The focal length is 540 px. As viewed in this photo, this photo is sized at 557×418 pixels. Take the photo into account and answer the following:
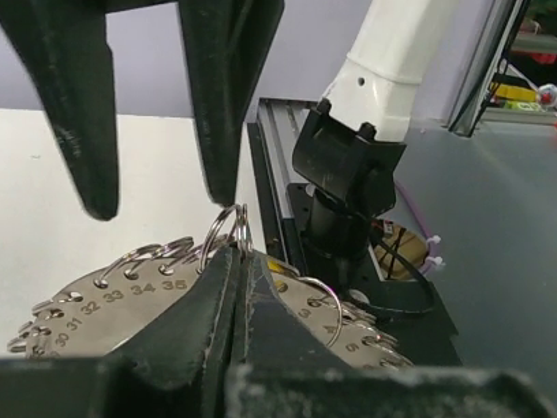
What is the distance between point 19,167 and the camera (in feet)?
1.906

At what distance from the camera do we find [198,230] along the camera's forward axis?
1.787 feet

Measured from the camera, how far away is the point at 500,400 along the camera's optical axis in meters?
0.033

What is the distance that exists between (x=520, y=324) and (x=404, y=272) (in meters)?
0.114

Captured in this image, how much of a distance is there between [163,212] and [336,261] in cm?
18.6

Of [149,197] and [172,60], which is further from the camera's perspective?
[172,60]

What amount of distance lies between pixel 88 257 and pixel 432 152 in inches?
18.66

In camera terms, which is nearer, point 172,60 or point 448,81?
point 172,60

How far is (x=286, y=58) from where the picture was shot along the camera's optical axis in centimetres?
73.4

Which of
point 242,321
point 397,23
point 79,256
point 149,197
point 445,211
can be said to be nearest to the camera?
point 242,321

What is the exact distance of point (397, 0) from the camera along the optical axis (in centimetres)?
40.0

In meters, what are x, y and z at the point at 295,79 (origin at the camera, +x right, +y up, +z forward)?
(0.024, 0.182, 0.756)

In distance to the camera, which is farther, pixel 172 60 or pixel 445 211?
pixel 172 60

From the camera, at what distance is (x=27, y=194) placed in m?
0.548

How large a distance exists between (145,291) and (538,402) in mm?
143

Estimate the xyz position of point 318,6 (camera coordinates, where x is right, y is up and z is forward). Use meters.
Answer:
(0.052, 0.265, 0.697)

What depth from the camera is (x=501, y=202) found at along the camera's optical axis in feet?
2.179

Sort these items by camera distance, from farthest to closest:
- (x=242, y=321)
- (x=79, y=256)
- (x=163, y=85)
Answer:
1. (x=163, y=85)
2. (x=79, y=256)
3. (x=242, y=321)

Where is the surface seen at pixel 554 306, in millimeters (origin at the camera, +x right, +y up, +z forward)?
(269, -95, 531)

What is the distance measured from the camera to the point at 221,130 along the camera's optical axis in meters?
0.137

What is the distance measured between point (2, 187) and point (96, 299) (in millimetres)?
450

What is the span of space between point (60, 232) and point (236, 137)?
1.370 ft

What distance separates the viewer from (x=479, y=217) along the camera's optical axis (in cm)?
63.1
